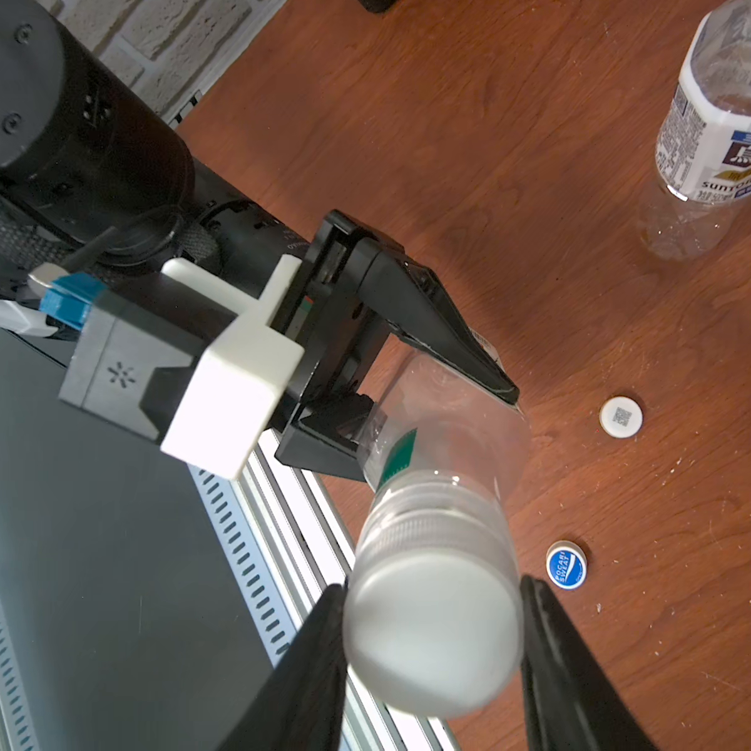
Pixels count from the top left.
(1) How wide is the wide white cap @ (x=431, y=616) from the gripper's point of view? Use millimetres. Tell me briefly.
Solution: Close to 34 mm.
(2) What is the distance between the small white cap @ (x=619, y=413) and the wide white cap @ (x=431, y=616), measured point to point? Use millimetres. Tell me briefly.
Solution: About 286 mm, straight-line.
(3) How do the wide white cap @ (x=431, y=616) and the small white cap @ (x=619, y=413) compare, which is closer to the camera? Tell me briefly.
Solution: The wide white cap is the nearer one.
